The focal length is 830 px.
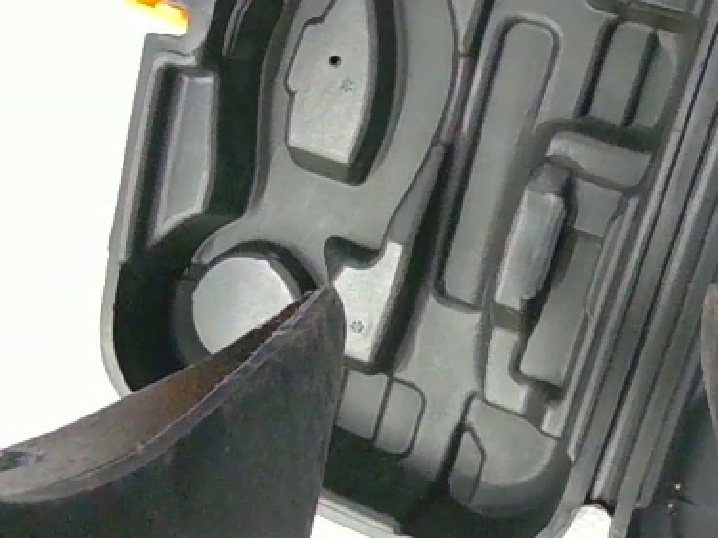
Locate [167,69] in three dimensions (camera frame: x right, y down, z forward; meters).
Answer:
(-0.050, -0.054, 0.232)

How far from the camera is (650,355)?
0.615ft

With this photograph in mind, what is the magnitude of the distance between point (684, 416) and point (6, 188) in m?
0.23

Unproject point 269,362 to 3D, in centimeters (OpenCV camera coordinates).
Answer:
(-1.1, 1.2, 11.2)

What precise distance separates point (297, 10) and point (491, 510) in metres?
0.15

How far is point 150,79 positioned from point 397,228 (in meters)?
0.08

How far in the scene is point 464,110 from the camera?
222mm

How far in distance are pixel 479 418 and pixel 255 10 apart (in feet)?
0.42

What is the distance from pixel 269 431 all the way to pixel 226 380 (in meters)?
0.01

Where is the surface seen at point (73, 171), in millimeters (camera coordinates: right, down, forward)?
(-90, -33, 291)

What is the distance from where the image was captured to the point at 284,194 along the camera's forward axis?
0.808 feet

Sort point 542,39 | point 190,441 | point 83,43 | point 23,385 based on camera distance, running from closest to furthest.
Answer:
1. point 190,441
2. point 542,39
3. point 83,43
4. point 23,385

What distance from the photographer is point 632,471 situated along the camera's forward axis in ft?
0.63

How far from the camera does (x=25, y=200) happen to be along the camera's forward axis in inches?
11.85

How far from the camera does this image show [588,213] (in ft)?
0.65

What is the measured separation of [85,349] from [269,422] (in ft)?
0.66

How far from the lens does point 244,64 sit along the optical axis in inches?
9.25

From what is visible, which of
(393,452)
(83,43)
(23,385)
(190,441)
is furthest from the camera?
(23,385)

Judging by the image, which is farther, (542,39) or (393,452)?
(393,452)

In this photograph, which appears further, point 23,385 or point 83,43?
point 23,385

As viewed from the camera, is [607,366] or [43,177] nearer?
[607,366]

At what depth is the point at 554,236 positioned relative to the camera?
199 millimetres

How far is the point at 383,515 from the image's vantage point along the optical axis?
226 millimetres
